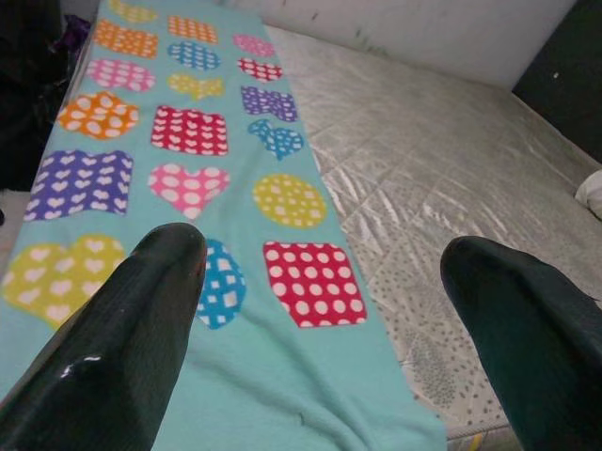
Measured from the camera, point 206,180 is 641 mm away.
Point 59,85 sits 947 mm from the camera.
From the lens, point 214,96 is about 852 mm away.
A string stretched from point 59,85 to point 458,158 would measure 1059 mm.
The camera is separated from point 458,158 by 1084 mm.
